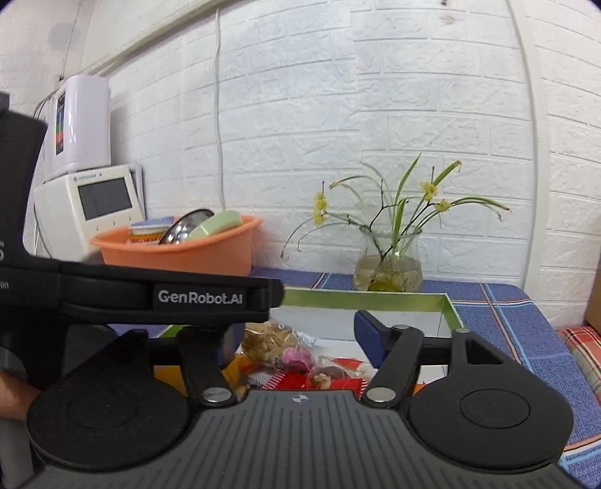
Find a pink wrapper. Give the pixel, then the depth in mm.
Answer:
[295,356], 201 mm

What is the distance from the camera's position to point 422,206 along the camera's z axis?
421 mm

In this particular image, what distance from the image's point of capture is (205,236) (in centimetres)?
39.7

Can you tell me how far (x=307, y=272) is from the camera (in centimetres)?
58.3

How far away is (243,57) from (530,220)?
684 millimetres

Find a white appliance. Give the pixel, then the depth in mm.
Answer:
[89,203], 555 mm

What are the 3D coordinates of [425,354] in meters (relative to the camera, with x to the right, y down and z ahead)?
(0.041, 0.036, 0.081)

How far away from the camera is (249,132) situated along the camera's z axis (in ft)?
1.832

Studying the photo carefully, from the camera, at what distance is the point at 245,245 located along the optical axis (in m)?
0.501

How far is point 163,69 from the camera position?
0.594 metres

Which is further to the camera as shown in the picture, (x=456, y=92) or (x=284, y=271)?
(x=284, y=271)

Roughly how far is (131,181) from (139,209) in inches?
3.52

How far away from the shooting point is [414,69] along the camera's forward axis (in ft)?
1.343

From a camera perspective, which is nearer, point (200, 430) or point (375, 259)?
point (200, 430)

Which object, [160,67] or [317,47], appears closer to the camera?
[317,47]

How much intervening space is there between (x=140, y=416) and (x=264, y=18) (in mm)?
690

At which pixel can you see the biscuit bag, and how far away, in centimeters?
[266, 342], 21.5 centimeters

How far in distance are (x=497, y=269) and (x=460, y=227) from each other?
119 millimetres

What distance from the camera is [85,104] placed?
0.519 meters

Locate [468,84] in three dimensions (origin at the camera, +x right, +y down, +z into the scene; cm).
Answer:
(30.2, -28.8, 38.0)
